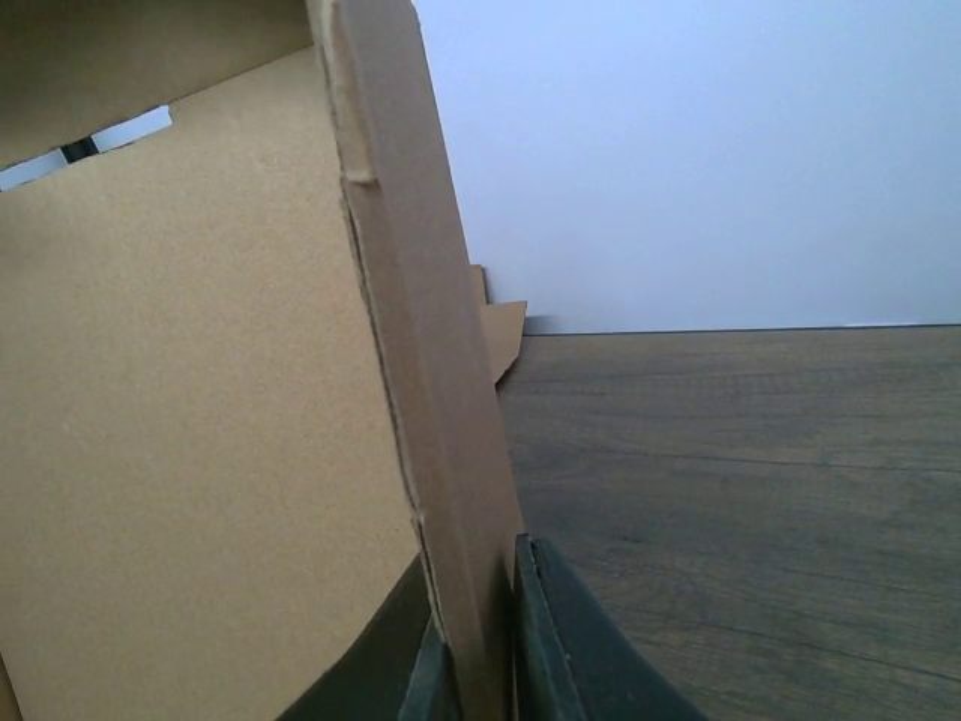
Input: What is the lateral distance, with direction, from the gripper tips to the cardboard at [251, 419]? No need to be exact.
Output: 6 cm left.
Input: What forward advance puts the fingertips level with the cardboard at [251, 419]? No need to be exact.
Output: About 5 cm.
